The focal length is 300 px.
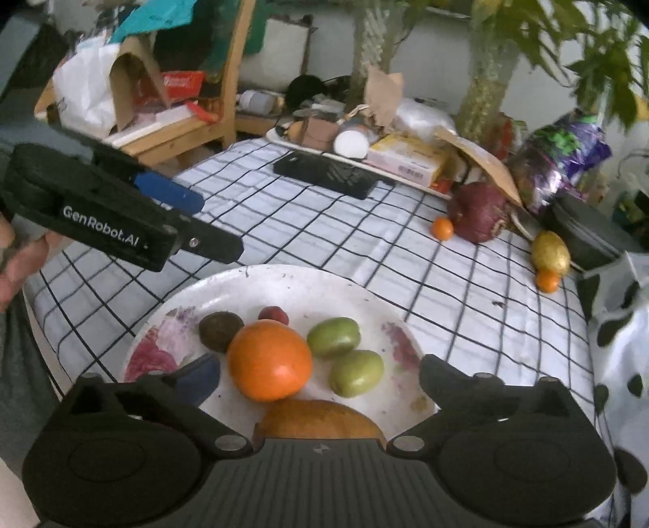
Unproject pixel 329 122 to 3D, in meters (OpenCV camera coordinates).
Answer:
(0.014, -0.258, 0.440)

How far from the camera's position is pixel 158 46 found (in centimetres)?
71.5

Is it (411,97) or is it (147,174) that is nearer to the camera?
(147,174)

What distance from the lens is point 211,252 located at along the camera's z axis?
155 millimetres

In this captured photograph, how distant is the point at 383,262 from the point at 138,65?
2.959 ft

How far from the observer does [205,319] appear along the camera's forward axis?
206 mm

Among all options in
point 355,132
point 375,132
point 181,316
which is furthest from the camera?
point 375,132

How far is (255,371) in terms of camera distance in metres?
0.161

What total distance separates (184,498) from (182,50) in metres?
1.123

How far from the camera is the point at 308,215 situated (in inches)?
13.83

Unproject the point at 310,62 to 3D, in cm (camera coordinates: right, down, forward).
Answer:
(-4.2, -83.4, 93.2)

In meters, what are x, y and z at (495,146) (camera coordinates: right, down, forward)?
(0.483, -0.378, 0.679)

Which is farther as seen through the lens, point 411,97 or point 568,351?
point 411,97

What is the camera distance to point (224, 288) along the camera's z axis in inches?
9.04

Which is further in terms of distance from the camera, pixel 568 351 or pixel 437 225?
pixel 437 225

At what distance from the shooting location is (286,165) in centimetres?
41.8

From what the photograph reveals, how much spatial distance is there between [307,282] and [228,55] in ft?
2.743

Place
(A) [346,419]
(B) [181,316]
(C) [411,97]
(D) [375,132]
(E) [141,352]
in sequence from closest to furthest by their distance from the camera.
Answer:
(A) [346,419]
(E) [141,352]
(B) [181,316]
(D) [375,132]
(C) [411,97]

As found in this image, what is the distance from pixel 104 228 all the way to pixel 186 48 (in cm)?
102.3

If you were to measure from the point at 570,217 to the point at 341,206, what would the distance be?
1.062 feet

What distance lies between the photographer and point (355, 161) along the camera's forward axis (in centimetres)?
43.9

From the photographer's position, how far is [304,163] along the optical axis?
1.401 feet

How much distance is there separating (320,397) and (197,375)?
11.1 centimetres
